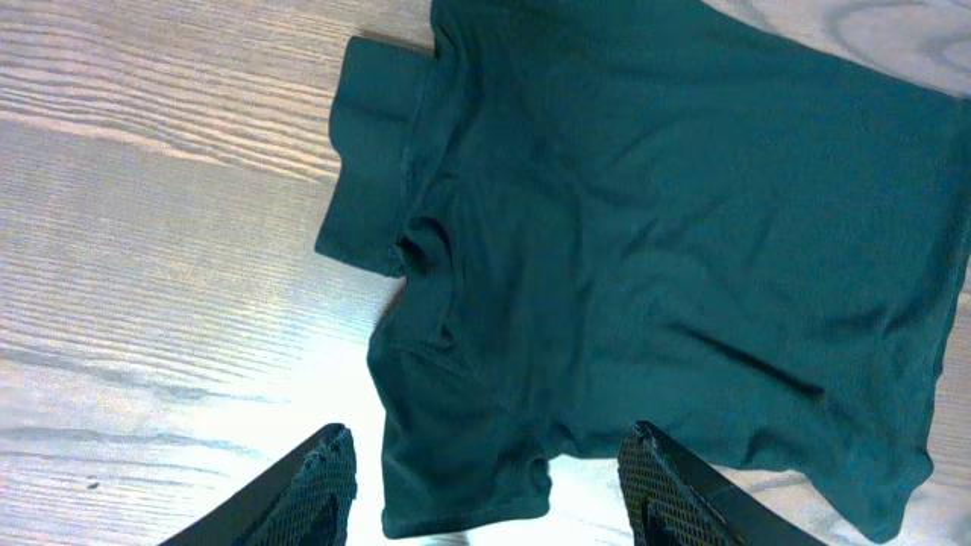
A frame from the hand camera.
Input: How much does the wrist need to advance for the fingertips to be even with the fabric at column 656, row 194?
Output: 0.362 m
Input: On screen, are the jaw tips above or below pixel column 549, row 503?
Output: above
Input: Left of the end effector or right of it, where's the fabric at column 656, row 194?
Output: right
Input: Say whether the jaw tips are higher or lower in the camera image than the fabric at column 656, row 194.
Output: lower
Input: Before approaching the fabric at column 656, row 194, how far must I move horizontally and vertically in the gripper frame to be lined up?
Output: 0.152 m right and 0.061 m down
